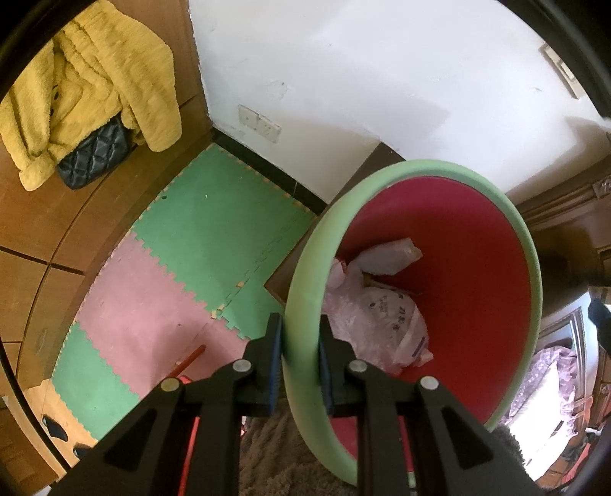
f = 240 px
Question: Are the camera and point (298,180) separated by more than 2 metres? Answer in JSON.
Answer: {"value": false}

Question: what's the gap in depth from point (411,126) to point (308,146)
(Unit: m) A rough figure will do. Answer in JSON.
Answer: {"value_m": 0.26}

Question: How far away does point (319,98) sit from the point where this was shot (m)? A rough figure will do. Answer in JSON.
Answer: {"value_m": 0.45}

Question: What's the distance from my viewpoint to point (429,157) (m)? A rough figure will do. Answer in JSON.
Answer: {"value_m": 0.40}

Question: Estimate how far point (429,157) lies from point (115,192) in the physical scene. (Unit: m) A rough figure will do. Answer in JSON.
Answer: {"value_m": 0.93}

